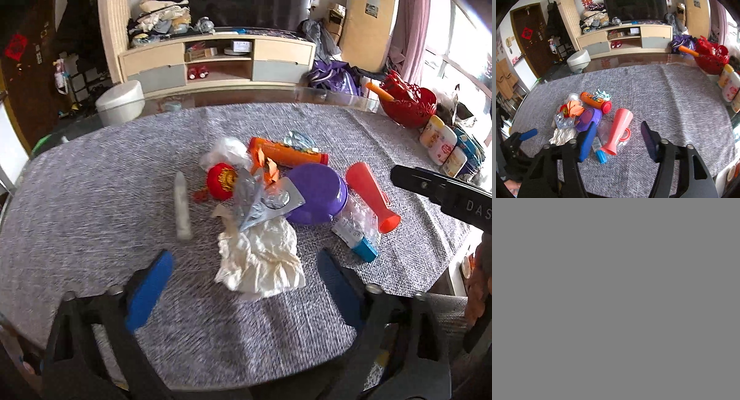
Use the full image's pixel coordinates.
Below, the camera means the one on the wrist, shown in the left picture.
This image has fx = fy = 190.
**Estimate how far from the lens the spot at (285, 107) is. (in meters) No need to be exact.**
~0.34 m

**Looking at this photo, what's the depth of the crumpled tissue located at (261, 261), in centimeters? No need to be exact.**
~14 cm

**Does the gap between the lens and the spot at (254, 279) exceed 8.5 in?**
no

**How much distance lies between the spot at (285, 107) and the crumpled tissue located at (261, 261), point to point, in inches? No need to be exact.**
~12 in

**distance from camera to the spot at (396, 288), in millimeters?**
~137 mm

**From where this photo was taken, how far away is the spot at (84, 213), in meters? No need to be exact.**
~0.17 m

